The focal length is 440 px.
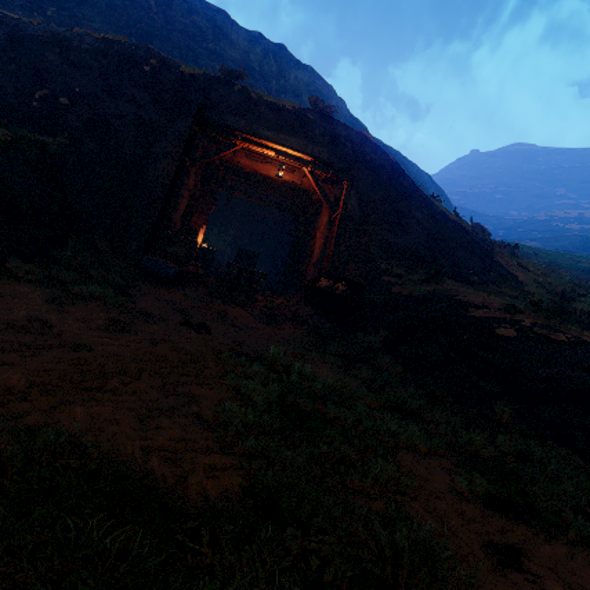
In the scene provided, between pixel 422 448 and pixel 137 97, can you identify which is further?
pixel 137 97

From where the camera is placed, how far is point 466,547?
11.3 ft

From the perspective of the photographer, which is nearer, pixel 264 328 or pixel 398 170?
pixel 264 328

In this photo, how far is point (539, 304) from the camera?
36.1ft

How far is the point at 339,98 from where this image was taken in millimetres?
55527

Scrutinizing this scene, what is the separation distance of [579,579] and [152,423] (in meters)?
3.82

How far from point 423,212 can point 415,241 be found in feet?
5.28

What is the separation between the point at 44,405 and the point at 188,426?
125 cm

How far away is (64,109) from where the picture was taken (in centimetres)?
1485

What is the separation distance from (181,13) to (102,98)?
29.4 metres

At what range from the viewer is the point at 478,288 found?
50.0ft

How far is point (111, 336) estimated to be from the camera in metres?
6.26

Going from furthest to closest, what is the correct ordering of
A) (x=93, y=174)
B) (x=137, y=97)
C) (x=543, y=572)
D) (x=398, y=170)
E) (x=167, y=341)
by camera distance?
(x=398, y=170)
(x=137, y=97)
(x=93, y=174)
(x=167, y=341)
(x=543, y=572)

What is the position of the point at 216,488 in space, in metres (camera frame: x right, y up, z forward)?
(-0.60, -1.46, 3.18)

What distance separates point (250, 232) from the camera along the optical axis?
2957 cm

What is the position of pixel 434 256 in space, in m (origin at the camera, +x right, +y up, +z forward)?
(5.06, 1.33, 16.48)

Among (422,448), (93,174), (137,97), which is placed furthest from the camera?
(137,97)

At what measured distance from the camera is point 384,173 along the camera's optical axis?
18.0 meters

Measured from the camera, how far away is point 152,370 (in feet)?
17.6

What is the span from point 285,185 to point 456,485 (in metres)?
15.5

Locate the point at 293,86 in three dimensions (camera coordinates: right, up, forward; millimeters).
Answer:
(-234, 21496, 48834)

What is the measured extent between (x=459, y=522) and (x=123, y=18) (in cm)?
4158

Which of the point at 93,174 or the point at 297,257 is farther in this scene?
the point at 297,257
